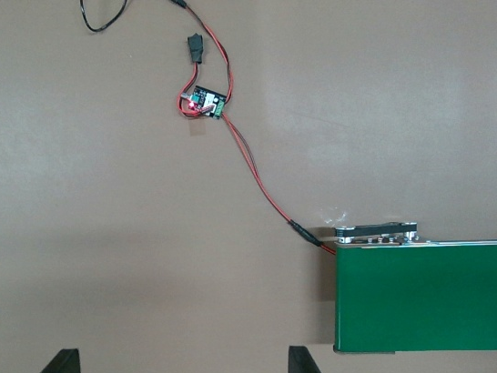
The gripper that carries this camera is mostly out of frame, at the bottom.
Input: How would you describe where the small circuit board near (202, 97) is, relative to the fingers, on all three gripper axes?
A. 1mm to the right; 213mm down; 370mm forward
B. 1mm to the right; 213mm up; 370mm forward
Output: B.
